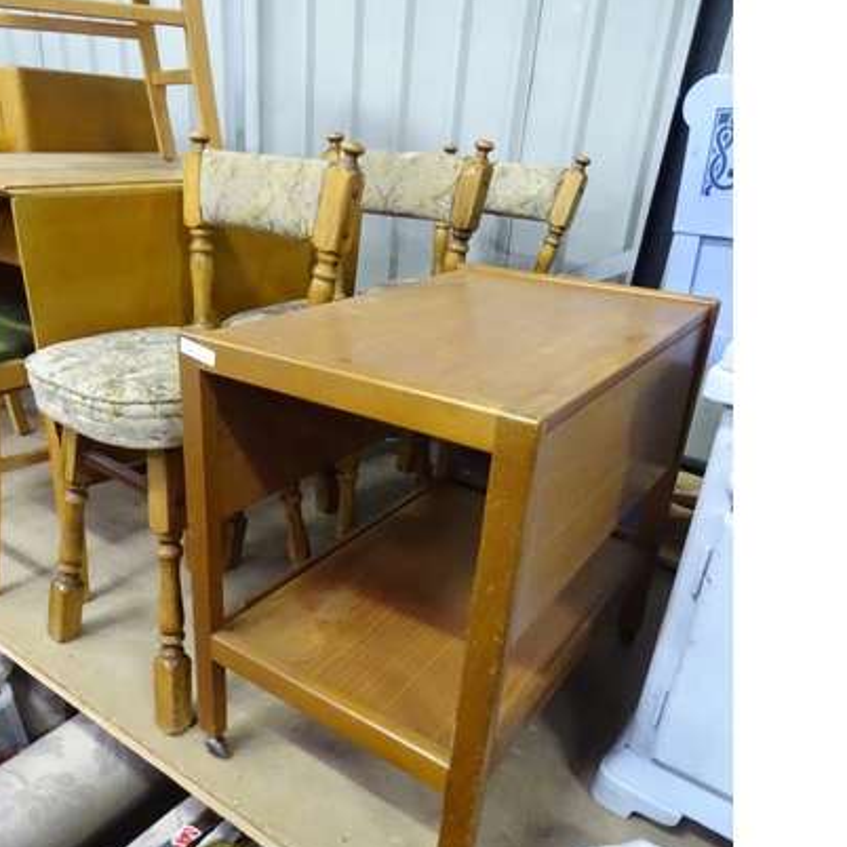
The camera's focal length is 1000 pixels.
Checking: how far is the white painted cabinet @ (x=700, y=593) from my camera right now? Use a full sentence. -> Looking through the camera, the white painted cabinet @ (x=700, y=593) is about 1.39 metres away.
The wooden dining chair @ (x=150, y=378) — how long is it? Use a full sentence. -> Measured along its longest side, the wooden dining chair @ (x=150, y=378) is about 0.81 metres.
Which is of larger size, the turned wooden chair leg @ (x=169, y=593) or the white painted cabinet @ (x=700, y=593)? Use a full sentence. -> Out of the turned wooden chair leg @ (x=169, y=593) and the white painted cabinet @ (x=700, y=593), the one that is bigger in person is the white painted cabinet.
